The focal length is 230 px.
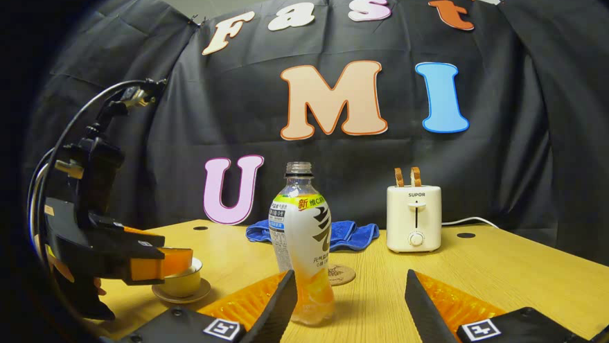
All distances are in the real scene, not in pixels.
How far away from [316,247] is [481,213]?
2.023 feet

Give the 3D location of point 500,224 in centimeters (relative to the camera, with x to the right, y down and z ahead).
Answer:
(60.4, 19.0, 46.7)

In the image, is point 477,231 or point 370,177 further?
point 370,177

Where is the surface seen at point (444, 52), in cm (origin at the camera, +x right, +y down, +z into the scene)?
(45.9, -49.8, 55.5)

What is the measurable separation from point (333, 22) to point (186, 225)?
1.098 meters

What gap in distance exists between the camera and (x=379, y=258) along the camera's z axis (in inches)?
15.53

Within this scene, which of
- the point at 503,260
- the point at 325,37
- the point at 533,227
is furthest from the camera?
the point at 325,37

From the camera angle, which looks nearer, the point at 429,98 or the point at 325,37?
the point at 429,98

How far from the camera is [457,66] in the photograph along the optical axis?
536mm

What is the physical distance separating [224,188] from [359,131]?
55.5cm

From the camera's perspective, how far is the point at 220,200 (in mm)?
815

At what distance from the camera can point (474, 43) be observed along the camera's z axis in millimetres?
499

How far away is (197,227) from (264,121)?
1.635 ft

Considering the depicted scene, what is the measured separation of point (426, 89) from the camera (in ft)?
1.918

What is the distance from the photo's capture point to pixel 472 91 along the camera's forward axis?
51.5 cm

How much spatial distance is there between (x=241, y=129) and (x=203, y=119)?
0.249m

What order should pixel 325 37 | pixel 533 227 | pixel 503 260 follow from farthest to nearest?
pixel 325 37, pixel 533 227, pixel 503 260

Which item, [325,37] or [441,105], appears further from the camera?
[325,37]

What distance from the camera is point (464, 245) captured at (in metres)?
0.369

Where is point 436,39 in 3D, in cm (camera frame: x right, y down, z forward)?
(44.5, -57.5, 56.5)

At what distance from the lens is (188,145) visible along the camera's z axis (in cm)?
89.7

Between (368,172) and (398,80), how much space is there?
14.60 inches

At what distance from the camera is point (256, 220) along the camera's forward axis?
0.780m
